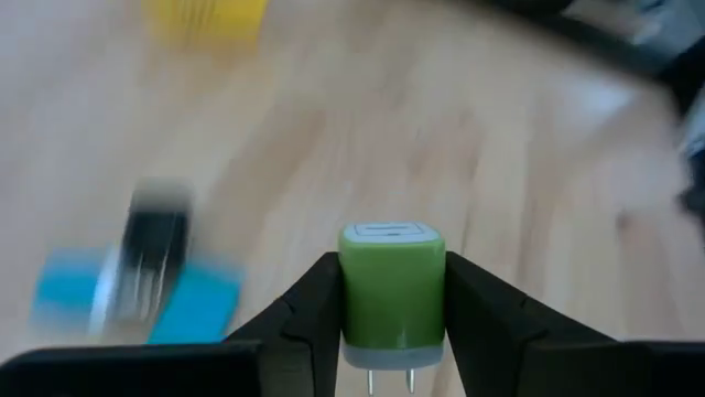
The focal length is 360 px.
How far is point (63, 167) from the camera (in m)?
0.232
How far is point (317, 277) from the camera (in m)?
0.086
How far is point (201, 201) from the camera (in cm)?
24.2
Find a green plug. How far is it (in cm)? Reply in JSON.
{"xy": [392, 253], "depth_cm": 8.7}
